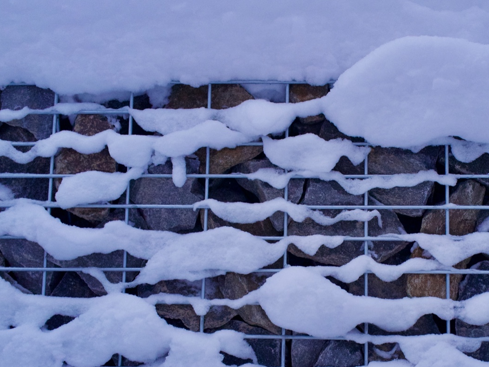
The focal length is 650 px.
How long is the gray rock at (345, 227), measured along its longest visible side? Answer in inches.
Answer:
~6.1 inches
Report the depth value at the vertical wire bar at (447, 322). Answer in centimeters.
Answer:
~81.5 centimeters
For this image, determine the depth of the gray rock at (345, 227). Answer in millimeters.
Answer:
~827 millimeters
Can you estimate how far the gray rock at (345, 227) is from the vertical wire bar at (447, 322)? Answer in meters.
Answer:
~0.176 meters
